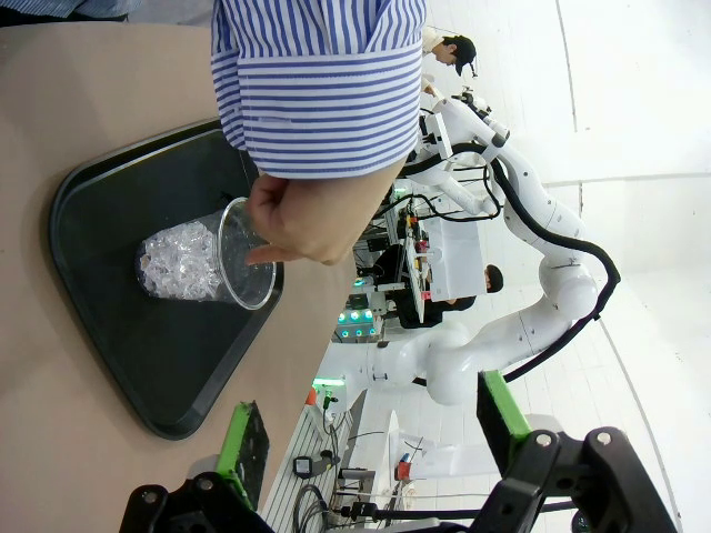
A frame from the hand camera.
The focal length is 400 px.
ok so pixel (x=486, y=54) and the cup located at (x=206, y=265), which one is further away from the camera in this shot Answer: Pixel (x=486, y=54).
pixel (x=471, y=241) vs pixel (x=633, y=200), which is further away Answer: Pixel (x=633, y=200).
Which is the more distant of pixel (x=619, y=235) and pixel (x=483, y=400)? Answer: Pixel (x=619, y=235).
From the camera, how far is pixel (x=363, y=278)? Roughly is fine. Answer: 10 ft.
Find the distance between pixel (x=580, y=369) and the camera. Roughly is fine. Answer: 10 ft.
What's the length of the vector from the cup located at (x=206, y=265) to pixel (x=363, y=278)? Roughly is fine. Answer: 9 ft.
